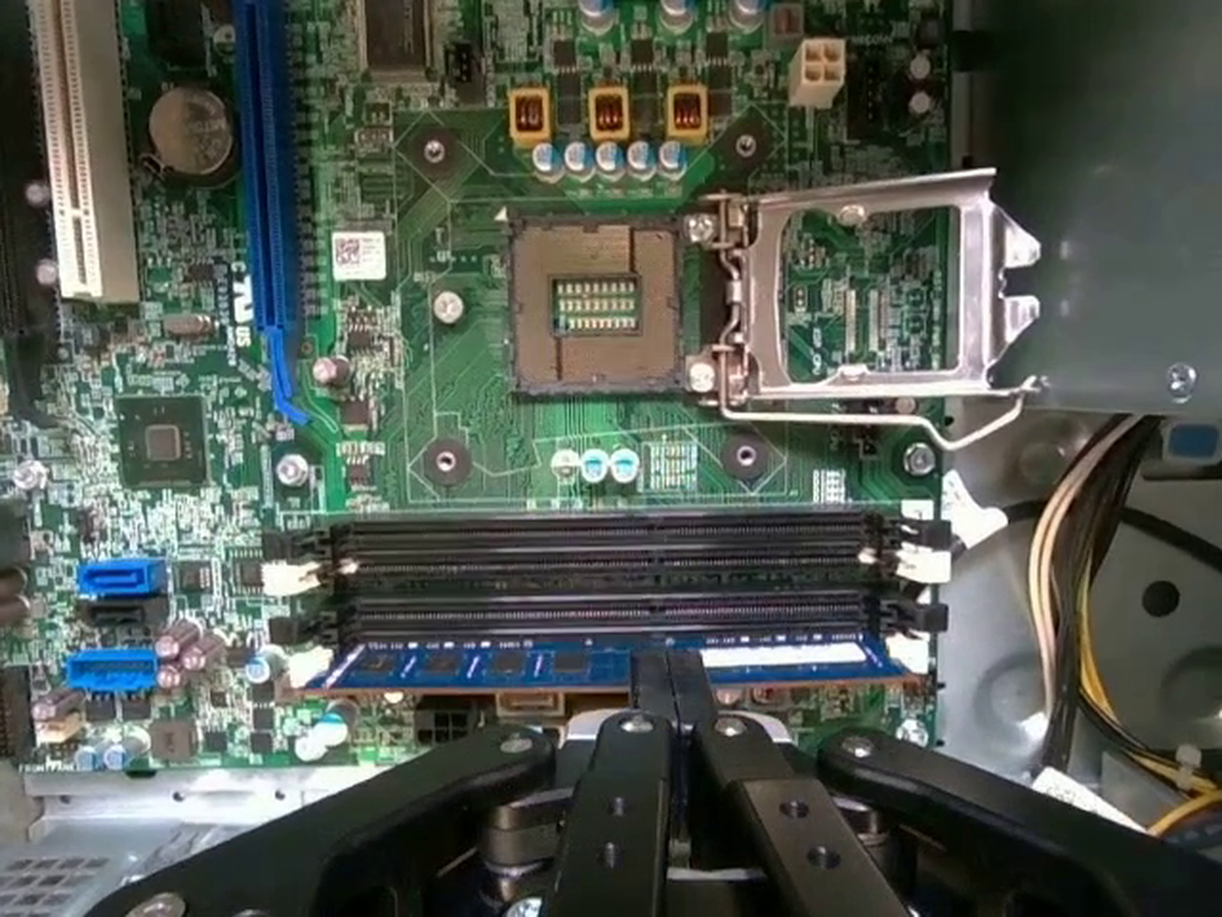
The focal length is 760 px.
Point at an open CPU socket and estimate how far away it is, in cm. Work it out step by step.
Position in the image: (602, 308)
Edges: (593, 217), (597, 391)
Size in pixels = √((597 - 593)² + (391 - 217)²) = 174 px
True size ≈ 4.2 cm
Distance = focal length · true size / size in pixels = 760 · 4.2 / 174 = 18.3 cm
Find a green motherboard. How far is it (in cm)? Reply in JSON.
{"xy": [442, 402], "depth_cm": 18.8}
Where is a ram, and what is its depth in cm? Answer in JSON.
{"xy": [480, 665], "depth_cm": 17.8}
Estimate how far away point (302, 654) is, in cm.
17.9
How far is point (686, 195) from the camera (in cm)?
18.2
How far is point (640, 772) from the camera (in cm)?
10.0
